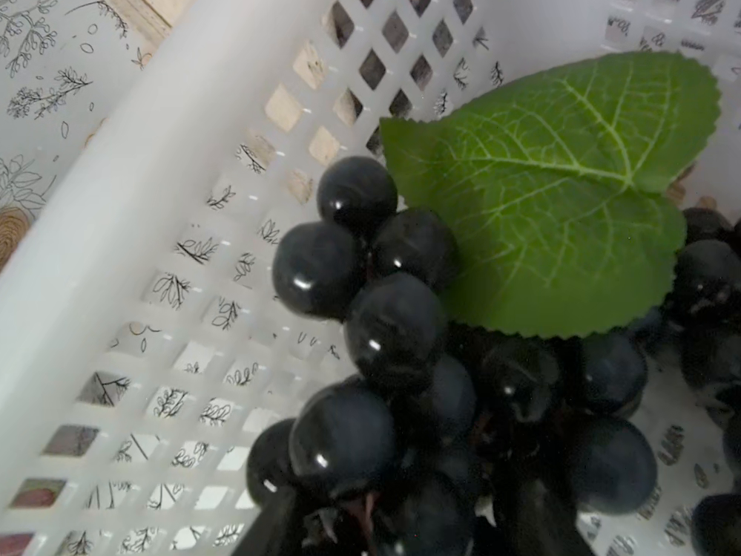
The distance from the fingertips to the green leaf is 7.1 centimetres.
